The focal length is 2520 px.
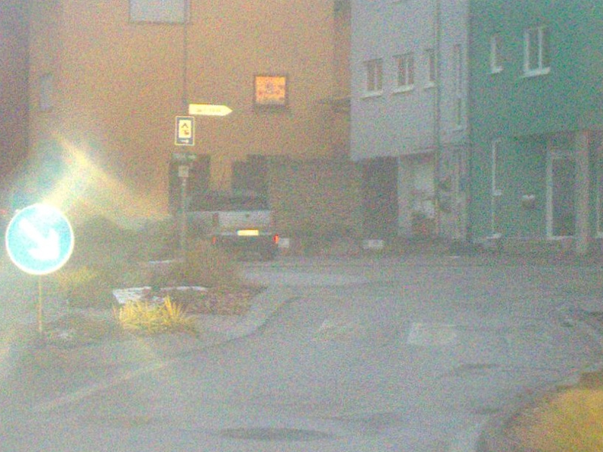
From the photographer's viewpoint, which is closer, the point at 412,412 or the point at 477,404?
the point at 477,404

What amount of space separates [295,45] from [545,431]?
6186 centimetres

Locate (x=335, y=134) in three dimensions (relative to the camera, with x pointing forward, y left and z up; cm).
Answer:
(7784, -105, 282)

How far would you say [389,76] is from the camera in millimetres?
72998

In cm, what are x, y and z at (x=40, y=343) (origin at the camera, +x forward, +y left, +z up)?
(2175, 226, -102)

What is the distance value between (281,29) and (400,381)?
56.9m

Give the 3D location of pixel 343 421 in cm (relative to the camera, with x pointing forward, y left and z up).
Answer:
(1683, -28, -129)

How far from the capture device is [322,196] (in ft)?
208

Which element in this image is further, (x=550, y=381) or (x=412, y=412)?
(x=412, y=412)

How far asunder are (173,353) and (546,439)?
6537 mm

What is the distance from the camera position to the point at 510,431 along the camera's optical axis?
1618 cm

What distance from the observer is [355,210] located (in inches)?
2508

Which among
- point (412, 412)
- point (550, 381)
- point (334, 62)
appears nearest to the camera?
point (550, 381)

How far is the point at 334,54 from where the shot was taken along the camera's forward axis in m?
77.7

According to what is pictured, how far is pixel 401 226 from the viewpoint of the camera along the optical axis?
64.1 metres

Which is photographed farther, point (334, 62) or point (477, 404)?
point (334, 62)

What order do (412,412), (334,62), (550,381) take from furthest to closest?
(334,62) > (412,412) > (550,381)

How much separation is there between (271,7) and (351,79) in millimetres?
3300

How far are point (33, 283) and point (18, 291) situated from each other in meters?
0.16

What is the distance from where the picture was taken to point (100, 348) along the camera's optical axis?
857 inches

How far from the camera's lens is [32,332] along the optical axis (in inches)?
857

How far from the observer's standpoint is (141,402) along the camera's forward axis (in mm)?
21795

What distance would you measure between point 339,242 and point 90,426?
41.1 metres
